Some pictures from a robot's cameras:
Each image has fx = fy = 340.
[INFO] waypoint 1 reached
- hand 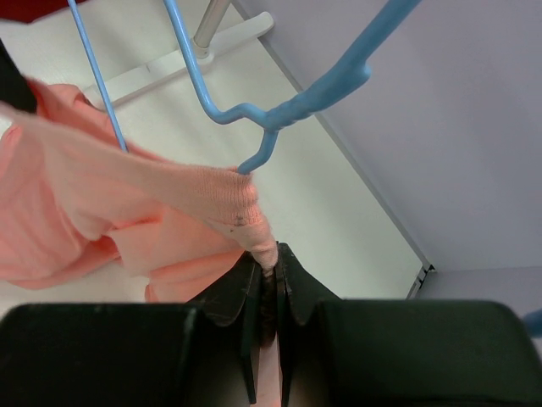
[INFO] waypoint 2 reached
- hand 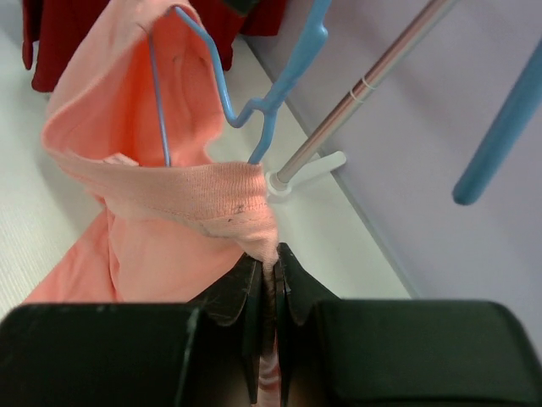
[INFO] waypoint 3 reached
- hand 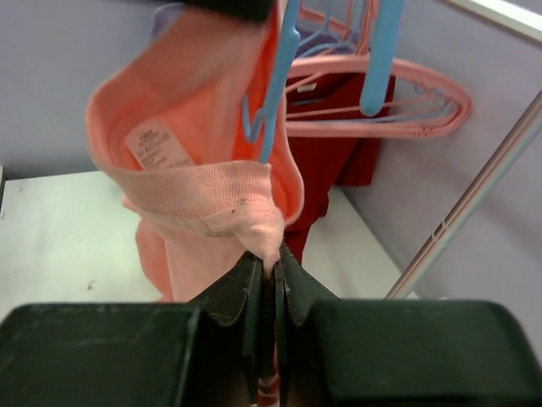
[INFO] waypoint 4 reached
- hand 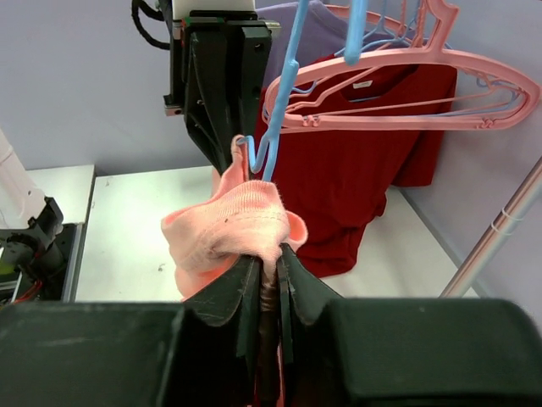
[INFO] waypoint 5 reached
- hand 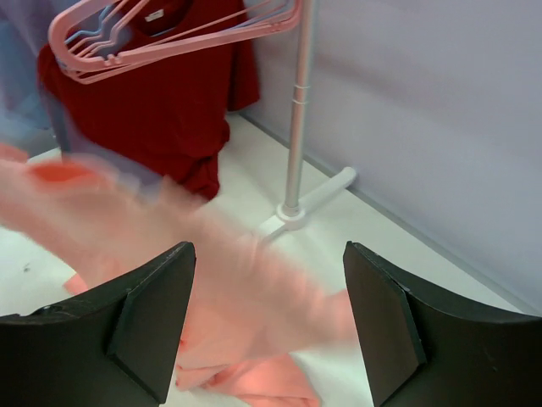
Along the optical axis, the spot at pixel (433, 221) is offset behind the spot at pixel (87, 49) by 19 cm.
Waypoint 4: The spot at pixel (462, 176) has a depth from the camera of 66 cm.
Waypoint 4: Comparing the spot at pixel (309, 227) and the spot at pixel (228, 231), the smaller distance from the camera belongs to the spot at pixel (228, 231).
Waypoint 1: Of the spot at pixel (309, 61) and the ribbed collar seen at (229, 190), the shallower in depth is the ribbed collar seen at (229, 190).
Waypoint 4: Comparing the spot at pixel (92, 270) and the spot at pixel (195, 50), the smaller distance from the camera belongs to the spot at pixel (195, 50).
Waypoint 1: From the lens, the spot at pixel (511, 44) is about 43 cm away.
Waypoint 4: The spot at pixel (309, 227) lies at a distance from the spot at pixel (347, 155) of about 15 cm.
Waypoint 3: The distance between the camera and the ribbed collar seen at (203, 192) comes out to 13 cm.
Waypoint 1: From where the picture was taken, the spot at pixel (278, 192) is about 57 cm away.
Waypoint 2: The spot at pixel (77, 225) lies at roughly 45 cm from the camera.
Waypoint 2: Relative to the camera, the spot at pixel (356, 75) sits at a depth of 61 cm.
